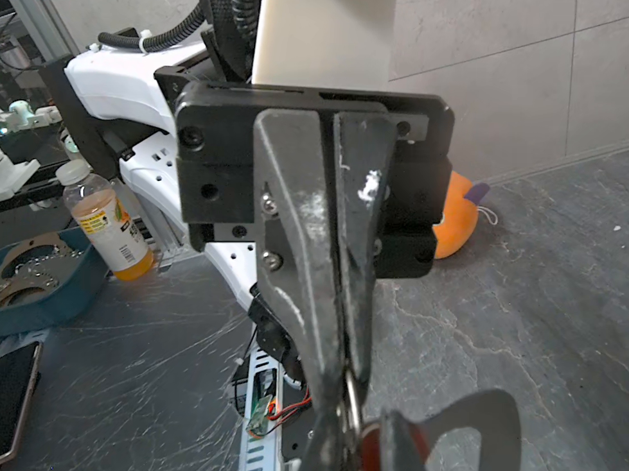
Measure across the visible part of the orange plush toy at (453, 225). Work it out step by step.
True size: about 10.3 cm
Edge pixels: (442, 258), (470, 181)
Size in the image = sqrt((470 - 442)^2 + (258 - 181)^2) = 82 px
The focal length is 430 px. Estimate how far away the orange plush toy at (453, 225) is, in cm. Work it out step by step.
Depth = focal length * true size / size in the image = 430 * 10.3 / 82 = 54.0 cm
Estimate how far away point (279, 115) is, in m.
0.134
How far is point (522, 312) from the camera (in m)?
0.519
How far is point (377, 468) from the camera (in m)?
0.089
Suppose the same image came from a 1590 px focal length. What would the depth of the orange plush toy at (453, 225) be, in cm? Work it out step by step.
Depth = focal length * true size / size in the image = 1590 * 10.3 / 82 = 199.7 cm
